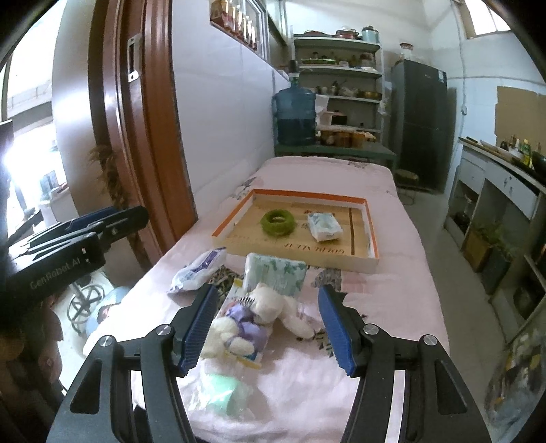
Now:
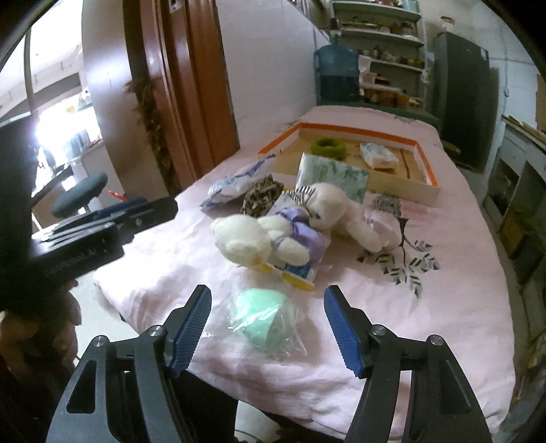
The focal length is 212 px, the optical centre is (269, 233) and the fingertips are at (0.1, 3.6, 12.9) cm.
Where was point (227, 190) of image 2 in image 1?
[188, 286]
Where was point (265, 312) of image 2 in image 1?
[225, 388]
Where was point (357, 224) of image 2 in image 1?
[291, 321]
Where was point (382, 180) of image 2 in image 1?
[324, 258]
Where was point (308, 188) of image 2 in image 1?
[249, 298]
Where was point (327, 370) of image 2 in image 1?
[272, 425]
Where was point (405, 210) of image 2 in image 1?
[346, 283]
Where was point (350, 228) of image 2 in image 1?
[286, 323]
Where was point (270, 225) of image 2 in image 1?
[222, 329]
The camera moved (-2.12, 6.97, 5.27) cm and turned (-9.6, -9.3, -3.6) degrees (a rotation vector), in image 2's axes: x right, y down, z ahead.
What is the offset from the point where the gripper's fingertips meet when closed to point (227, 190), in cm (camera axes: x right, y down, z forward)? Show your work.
Same point in image 1: (188, 286)
Lens distortion: too large to triangulate
Depth by eye: about 23.7 cm
Right of the camera = (x - centre x) * depth / focal length = (227 - 269) * 23.7 / 212 = -4.7 cm
Down from the camera = (y - centre y) * depth / focal length = (190 - 233) * 23.7 / 212 = -4.8 cm
Offset = (right, down, depth) - fingertips = (-4.7, -4.8, 23.7) - (0.1, 3.6, 12.9) = (-4.8, -8.4, 10.8) cm
Between the fingers? no
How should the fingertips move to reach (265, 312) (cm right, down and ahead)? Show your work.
Same point in image 1: (225, 388)
Lens distortion: too large to triangulate
Depth by eye: about 12.4 cm
Right of the camera: about -0.3 cm
Down from the camera: about 4.9 cm
Offset = (right, down, depth) - fingertips = (-0.3, 4.9, 12.4) - (0.1, 3.6, 12.9) = (-0.4, 1.3, -0.5) cm
Between the fingers? maybe
